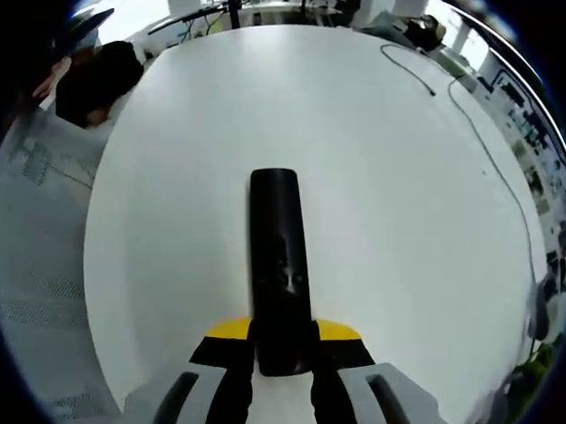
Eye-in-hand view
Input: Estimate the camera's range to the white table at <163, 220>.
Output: 14.6 cm
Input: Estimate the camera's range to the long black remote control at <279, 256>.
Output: 12.0 cm
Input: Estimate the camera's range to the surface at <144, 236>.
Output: 14.0 cm
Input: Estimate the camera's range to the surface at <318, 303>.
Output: 12.4 cm
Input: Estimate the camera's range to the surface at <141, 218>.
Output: 14.7 cm
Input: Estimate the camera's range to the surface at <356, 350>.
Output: 6.3 cm
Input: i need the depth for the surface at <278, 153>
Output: 17.3 cm
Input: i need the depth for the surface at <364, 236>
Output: 14.4 cm
